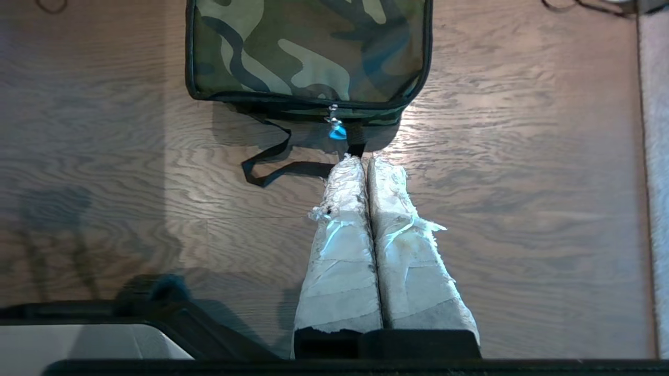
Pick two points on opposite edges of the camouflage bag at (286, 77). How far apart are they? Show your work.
Actual size: about 30.6 cm
Endpoints: (186, 77), (426, 77)
Size in pixels = 426 - 186 = 240 px
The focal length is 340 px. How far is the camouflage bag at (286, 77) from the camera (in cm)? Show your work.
Distance from the camera = focal length * actual size / size in pixels = 340 * 30.6 / 240 = 43.4 cm
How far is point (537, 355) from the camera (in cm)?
56.6
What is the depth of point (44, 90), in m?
0.631
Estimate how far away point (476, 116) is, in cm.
57.9
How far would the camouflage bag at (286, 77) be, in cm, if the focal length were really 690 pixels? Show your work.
Distance from the camera = focal length * actual size / size in pixels = 690 * 30.6 / 240 = 88.0 cm
